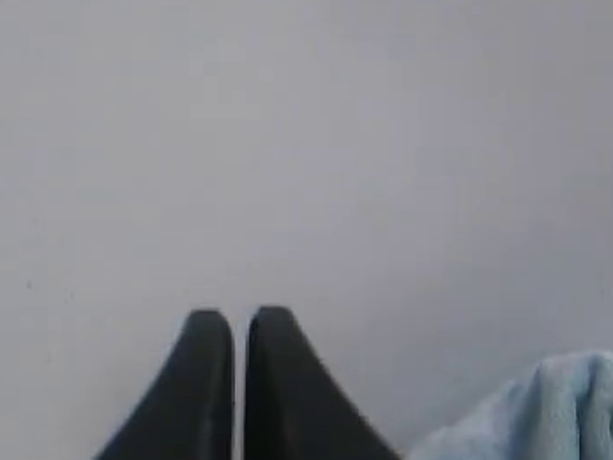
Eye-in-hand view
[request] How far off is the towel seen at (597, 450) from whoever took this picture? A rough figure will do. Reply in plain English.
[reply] The depth is 23 inches.
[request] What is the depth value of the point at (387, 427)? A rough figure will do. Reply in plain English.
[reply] 29 inches from the camera.
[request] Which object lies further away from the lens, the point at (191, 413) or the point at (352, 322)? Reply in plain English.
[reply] The point at (352, 322) is further.
